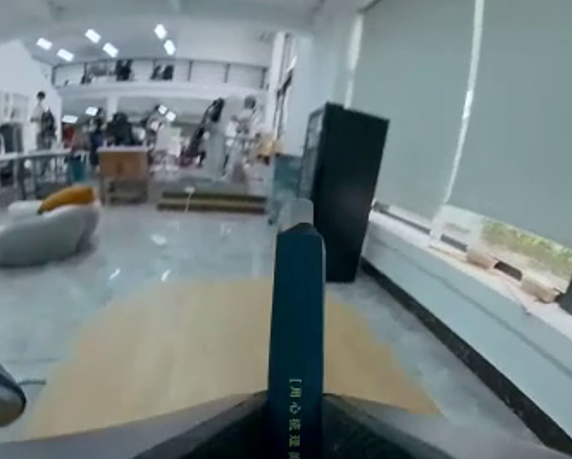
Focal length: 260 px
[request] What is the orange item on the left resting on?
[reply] The orange item is resting on a rounded, light grey beanbag-like seat.
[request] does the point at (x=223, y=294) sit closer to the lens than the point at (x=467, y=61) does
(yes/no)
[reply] Yes.
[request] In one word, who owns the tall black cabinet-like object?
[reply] Unknown
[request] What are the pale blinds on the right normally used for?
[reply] They are normally used to block or soften light coming through the windows.
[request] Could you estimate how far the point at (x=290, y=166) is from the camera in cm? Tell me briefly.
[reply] Somewhere near 282 cm.
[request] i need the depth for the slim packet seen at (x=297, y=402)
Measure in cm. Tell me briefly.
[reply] Close to 9 cm.
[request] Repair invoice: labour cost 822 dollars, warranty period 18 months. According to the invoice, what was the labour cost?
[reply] The labour cost was 822 dollars.
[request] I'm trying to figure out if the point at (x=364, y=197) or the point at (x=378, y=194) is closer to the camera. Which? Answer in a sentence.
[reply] That's the point at (x=364, y=197).
